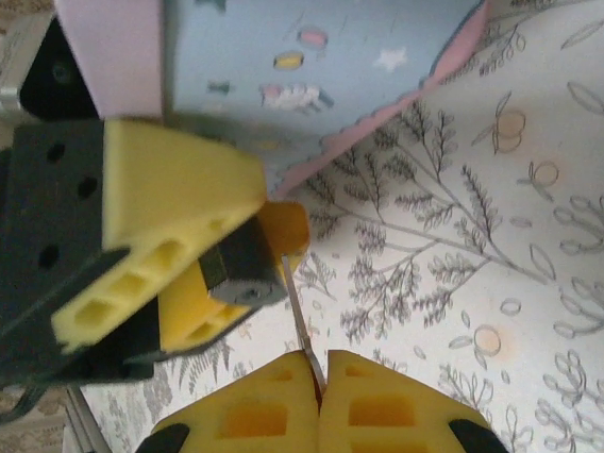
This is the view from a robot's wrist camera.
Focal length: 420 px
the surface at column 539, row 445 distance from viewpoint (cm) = 11.8
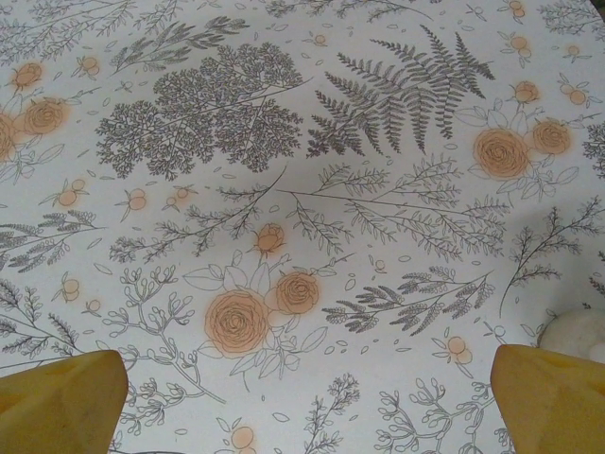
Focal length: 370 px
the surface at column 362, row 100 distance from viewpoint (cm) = 27.1
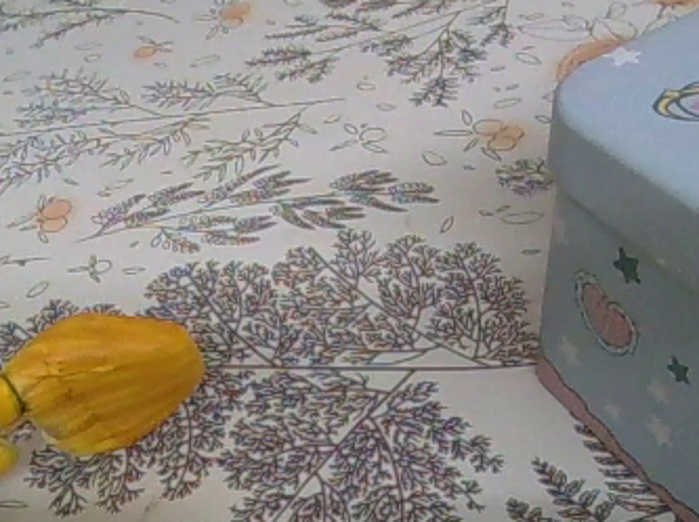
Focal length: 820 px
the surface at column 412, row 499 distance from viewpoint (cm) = 17.7
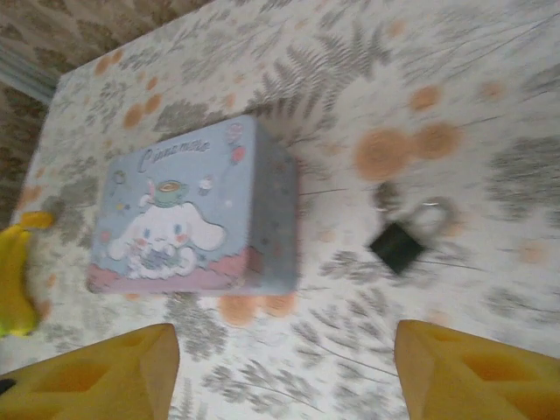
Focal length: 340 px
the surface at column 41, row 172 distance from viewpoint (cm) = 57.8
